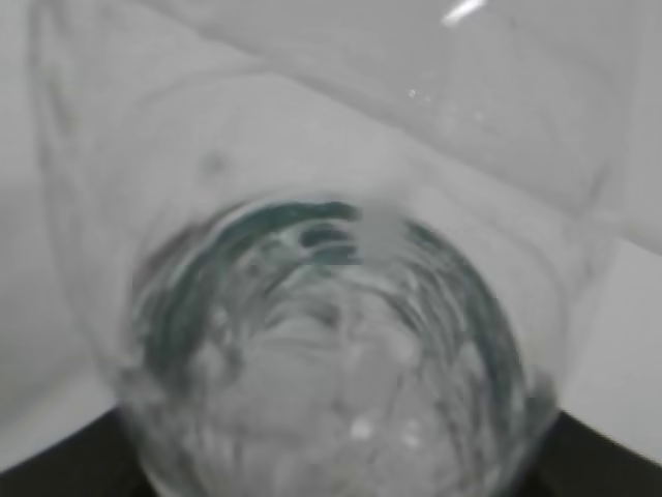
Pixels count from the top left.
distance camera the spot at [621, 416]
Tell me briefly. Close to 267 mm.
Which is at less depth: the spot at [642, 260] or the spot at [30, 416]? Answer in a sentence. The spot at [30, 416] is closest.
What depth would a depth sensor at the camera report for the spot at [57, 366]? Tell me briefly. Looks like 222 mm.
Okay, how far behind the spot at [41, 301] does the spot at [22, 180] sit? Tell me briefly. Something like 57 mm.
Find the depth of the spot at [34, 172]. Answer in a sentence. It's about 307 mm away.
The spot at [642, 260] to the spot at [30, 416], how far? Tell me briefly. Roughly 393 mm in a straight line.
